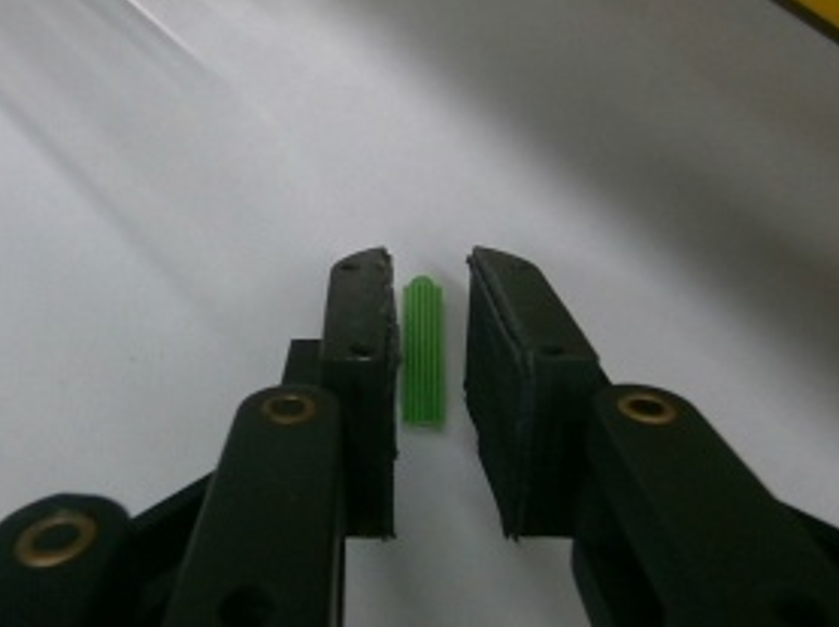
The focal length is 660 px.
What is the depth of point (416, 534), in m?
0.106
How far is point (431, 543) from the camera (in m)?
0.105
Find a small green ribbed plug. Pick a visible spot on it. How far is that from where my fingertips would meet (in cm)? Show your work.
Where the fingertips would meet: at (426, 301), depth: about 11.2 cm
Small green ribbed plug: at (428, 352), depth: about 10.8 cm
Forward = object depth - fingertip depth = 10.8 - 11.2 = -0.4 cm
Right of the fingertips: about 0.0 cm
Down from the fingertips: about 0.8 cm
Straight-line distance = sqrt(forward^2 + right^2 + down^2) = sqrt((-0.4)^2 + 0.0^2 + 0.8^2) = 0.9 cm
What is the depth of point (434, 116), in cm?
12.8
